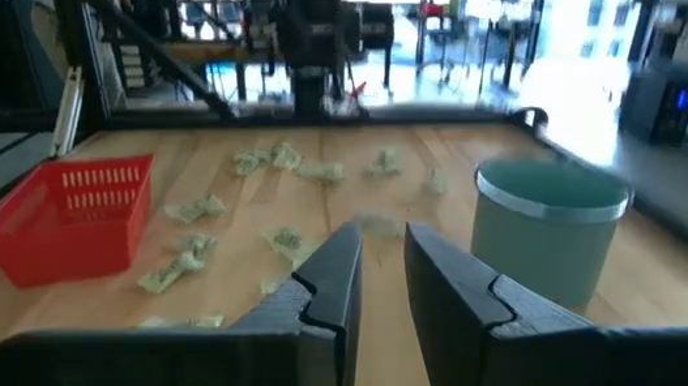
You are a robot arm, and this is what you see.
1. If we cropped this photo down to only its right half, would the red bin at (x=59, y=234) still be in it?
no
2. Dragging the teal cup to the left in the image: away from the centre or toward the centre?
toward the centre
